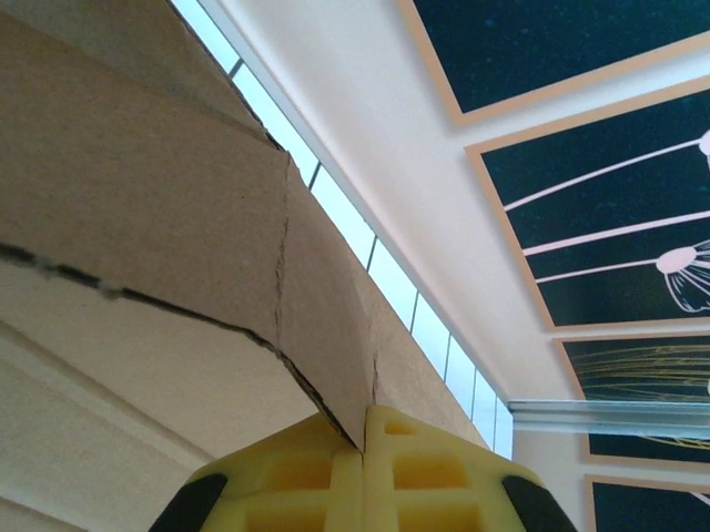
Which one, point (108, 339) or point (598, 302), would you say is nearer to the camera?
point (108, 339)

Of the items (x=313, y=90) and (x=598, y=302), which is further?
(x=598, y=302)

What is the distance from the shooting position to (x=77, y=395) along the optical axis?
19.4 centimetres

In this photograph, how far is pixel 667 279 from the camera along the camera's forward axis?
1.496 feet

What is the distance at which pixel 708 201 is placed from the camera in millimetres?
368

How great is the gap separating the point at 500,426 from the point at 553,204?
41.6 cm

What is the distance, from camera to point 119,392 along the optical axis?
0.687ft

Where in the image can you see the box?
(145, 200)

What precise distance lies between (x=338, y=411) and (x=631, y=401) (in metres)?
0.798

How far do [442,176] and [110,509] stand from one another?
0.346 meters

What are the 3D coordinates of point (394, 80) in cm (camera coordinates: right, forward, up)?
(3.2, 34.1, 14.7)

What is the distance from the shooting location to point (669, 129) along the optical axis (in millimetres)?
325

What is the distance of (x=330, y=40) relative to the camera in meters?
0.325

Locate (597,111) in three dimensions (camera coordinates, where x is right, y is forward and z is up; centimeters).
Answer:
(18.3, 32.6, 11.8)

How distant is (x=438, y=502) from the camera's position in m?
0.059

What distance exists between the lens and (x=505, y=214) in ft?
1.412

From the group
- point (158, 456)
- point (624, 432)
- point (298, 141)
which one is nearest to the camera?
point (158, 456)

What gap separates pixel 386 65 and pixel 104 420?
0.295 meters
